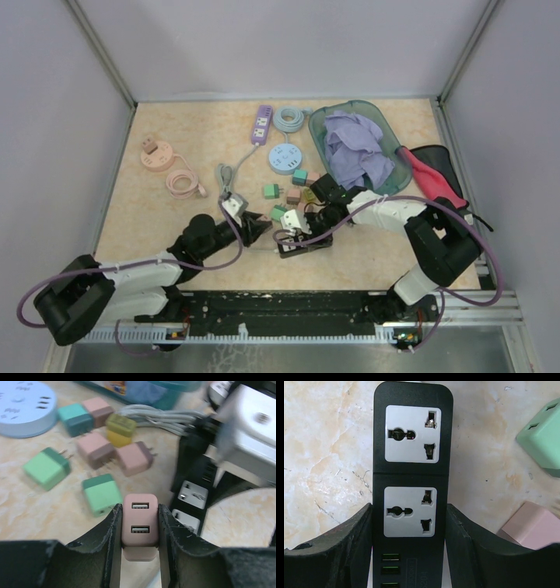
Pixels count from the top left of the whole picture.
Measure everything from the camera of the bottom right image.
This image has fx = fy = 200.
- How far is the black power strip at (413,451) from my fingertips?
- Around 4.6 cm to the black power strip at (413,451).
